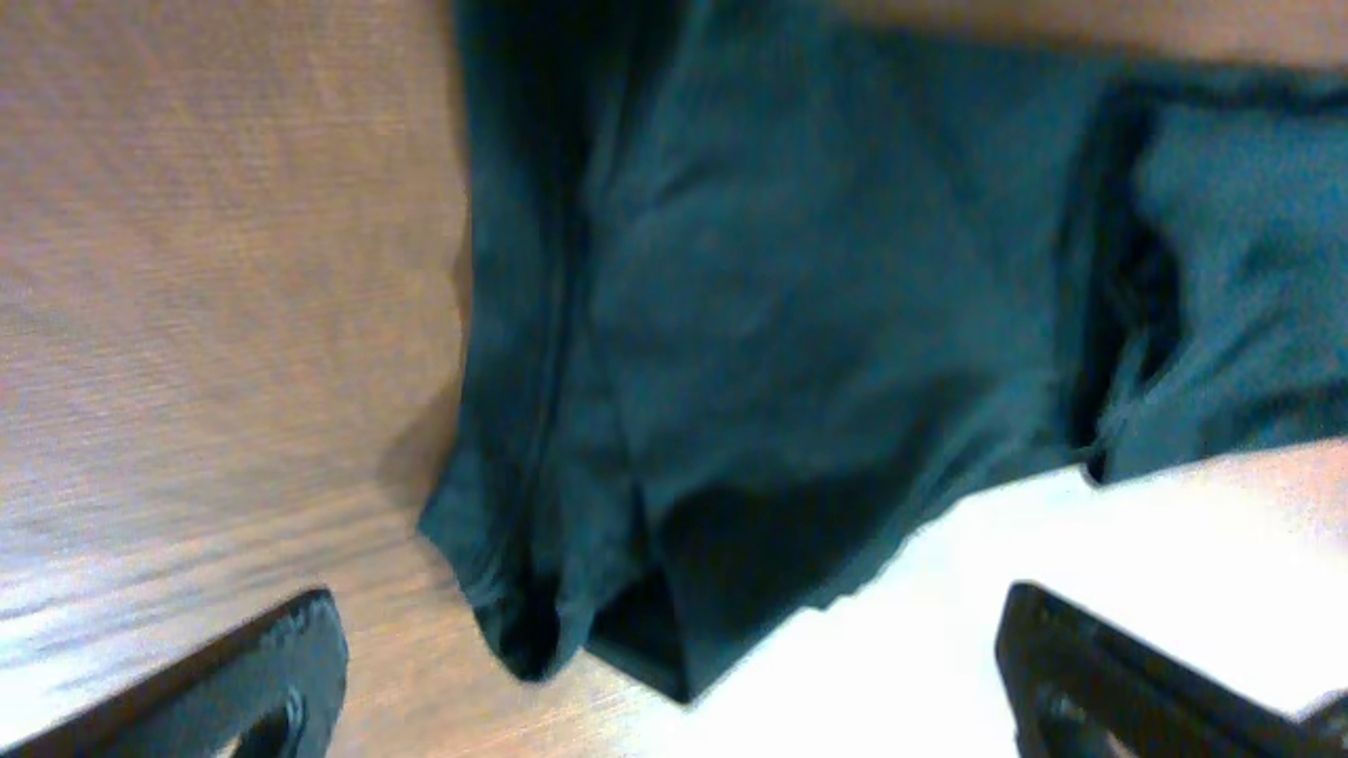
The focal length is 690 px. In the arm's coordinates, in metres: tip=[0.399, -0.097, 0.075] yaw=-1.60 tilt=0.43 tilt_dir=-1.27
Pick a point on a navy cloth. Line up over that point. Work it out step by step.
Navy cloth: at (896, 270)
Spot straight below the gripper: (547, 432)
Error right in the picture ≈ 0.090 m
Error up in the picture ≈ 0.034 m
Picture right, in the arm's axes = (cos(yaw), sin(yaw)) = (cos(-1.60), sin(-1.60)) = (-0.029, -1.000)
Picture up, in the arm's axes = (-sin(yaw), cos(yaw)) = (1.000, -0.029)
Move = error right · picture right + error up · picture up = 0.090 · (-0.029, -1.000) + 0.034 · (1.000, -0.029) = (0.031, -0.091) m
Goal = tip + move = (0.399, -0.097) + (0.031, -0.091) = (0.430, -0.188) m
Distance to move = √(0.031² + (-0.091)²) = 0.096 m
Lined up before the move (within 0.02 m)? 0.096 ≥ 0.02, so no
